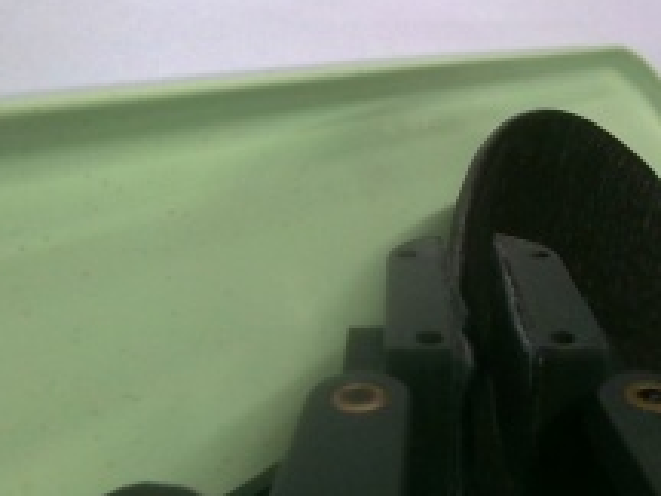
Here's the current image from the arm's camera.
- Please report the distance between the lens and the point at (365, 26). (in millimetres)
= 206
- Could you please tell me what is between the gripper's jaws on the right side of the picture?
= A dark, curved, thin-walled object
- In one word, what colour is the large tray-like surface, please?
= Green
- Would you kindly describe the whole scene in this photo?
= A black gripper reaches in from the bottom of the picture and its jaws are around the edge of a dark, curved object on the right. Behind it is a light green, tray-like surface with a raised rim. A pale, whitish background is visible along the top.
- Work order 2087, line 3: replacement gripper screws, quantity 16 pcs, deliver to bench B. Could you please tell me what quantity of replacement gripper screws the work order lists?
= The work order lists 16 pcs of replacement gripper screws.
